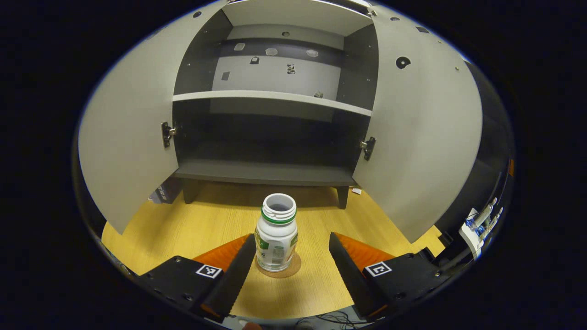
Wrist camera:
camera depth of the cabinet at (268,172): 32.1 cm
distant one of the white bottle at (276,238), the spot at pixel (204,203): The spot at pixel (204,203)
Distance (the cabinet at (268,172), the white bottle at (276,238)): 20.9 cm
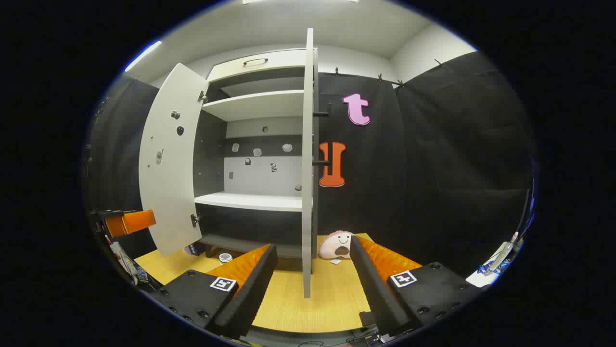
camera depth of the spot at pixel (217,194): 62.9 cm
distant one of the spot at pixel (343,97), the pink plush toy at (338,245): The spot at pixel (343,97)
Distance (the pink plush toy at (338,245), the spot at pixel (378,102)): 108.3 cm
